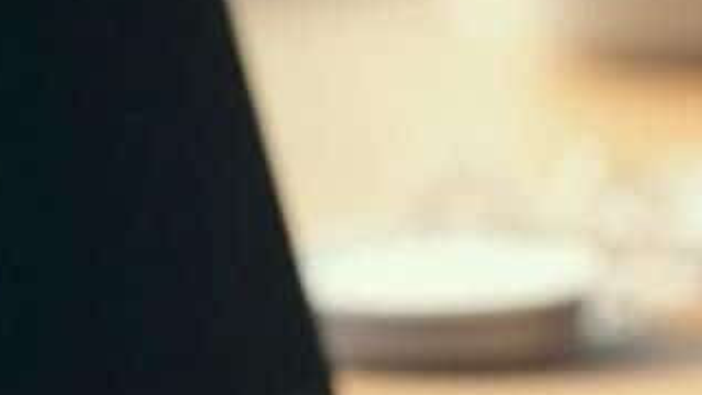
estimated depth of the white coaster at pixel (x=453, y=299) (inches): 41.3
